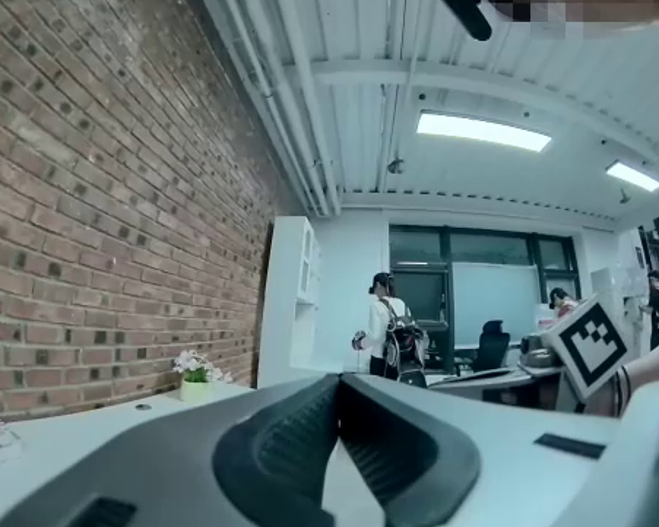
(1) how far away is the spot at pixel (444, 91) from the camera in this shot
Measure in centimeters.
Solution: around 143 cm
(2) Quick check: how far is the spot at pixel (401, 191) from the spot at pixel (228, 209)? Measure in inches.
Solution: around 98 in
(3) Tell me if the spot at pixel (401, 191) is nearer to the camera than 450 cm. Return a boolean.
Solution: true
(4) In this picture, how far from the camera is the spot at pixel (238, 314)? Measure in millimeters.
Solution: around 1356 mm
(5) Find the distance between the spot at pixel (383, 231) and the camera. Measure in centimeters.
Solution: around 298 cm
